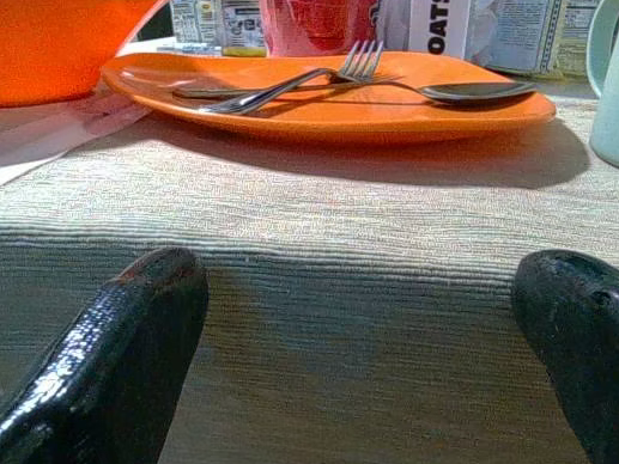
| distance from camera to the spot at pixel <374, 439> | 13cm |
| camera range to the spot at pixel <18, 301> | 13cm |
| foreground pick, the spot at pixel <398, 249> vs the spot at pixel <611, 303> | the spot at pixel <611, 303> |
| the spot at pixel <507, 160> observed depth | 17cm |
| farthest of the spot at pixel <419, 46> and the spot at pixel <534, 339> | the spot at pixel <419, 46> |
